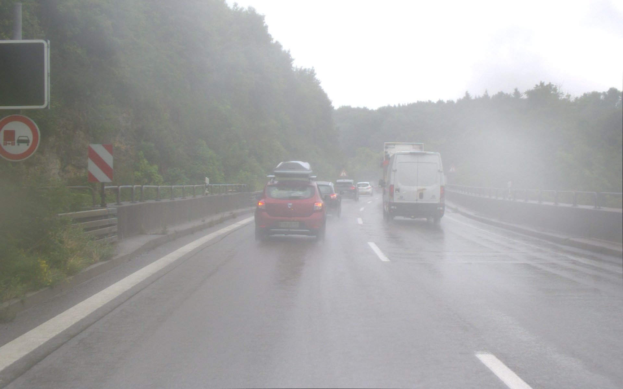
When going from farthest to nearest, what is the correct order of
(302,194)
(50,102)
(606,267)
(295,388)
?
(302,194)
(606,267)
(50,102)
(295,388)

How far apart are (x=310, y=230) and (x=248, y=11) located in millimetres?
8892

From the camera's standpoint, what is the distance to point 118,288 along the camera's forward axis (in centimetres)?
1780

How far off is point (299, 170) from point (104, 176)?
218 inches

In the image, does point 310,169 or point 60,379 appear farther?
point 310,169

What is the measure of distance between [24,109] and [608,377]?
456 inches

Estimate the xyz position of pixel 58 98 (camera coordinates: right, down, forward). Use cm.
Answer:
(-395, -144, 1748)

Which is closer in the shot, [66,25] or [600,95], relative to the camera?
[66,25]

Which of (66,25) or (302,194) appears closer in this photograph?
(66,25)

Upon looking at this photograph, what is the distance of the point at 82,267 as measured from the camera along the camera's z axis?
15548mm

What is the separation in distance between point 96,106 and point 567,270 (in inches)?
345

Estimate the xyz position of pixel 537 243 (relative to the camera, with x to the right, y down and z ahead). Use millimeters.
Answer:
(4139, 961, 20203)

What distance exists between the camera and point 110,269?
1792cm

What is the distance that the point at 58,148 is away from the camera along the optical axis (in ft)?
58.4

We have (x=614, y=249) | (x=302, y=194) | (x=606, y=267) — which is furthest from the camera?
(x=302, y=194)

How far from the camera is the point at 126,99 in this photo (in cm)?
1795

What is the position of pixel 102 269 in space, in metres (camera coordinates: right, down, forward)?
(-3.32, 1.27, 17.87)

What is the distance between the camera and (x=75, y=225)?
18037mm

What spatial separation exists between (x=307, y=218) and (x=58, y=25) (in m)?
9.68

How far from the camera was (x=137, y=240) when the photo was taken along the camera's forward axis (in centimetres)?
1803

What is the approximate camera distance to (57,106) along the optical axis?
1768 centimetres

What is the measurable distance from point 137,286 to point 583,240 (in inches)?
336

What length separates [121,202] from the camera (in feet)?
58.8
